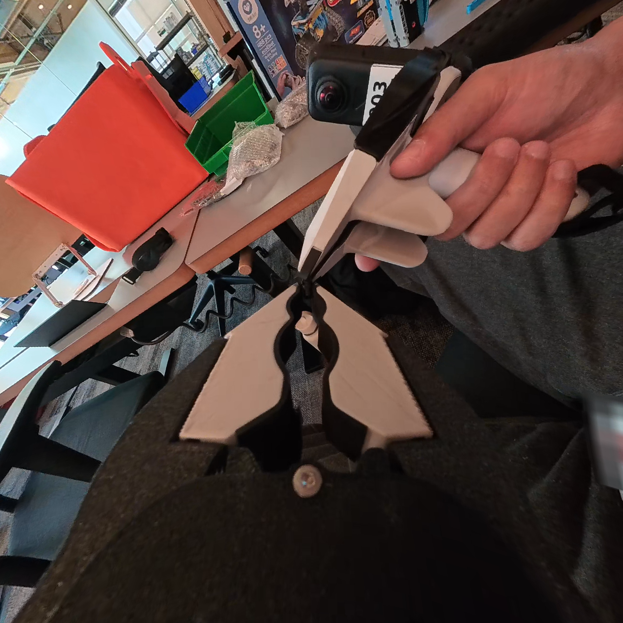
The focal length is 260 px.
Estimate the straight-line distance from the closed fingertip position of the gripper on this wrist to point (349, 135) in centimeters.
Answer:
36.8

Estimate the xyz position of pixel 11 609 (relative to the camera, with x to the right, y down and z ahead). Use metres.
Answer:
(-1.419, 1.408, 1.235)

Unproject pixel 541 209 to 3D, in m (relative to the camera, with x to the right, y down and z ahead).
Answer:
(0.122, -0.054, 0.139)

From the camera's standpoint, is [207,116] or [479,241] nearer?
[479,241]

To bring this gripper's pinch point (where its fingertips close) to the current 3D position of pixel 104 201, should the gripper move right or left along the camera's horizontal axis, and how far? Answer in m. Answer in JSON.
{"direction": "left", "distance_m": 0.556}

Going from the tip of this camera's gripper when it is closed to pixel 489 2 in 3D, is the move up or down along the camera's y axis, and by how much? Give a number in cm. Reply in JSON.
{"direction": "up", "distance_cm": 46.0}

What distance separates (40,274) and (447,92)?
116.3cm

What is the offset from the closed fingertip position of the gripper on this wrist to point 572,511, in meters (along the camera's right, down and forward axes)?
(0.178, 0.151, 0.026)

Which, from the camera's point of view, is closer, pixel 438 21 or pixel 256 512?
pixel 256 512

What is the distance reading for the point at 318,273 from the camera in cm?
14.4

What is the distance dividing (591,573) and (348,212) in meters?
0.257

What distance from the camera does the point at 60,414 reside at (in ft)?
6.844

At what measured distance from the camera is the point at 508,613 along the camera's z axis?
0.037m

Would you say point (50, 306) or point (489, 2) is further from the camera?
point (50, 306)

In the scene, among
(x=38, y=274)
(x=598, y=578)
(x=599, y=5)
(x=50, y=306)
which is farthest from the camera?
(x=50, y=306)

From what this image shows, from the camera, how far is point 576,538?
0.170m

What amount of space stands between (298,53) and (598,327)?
87.5 cm

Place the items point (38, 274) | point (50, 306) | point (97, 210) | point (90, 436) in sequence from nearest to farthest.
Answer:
point (97, 210), point (90, 436), point (38, 274), point (50, 306)

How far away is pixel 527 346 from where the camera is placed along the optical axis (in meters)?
0.255

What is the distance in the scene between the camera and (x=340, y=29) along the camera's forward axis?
26.57 inches

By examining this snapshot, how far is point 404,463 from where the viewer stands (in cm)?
5.9

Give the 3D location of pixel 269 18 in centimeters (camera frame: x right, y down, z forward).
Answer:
(-10.0, -69.8, 62.2)

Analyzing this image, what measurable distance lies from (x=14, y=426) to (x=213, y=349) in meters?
0.634

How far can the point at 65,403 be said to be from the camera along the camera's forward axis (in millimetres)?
2147

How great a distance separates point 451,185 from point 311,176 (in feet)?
0.967

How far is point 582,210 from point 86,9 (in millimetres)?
4877

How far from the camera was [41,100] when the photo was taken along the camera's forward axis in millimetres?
3255
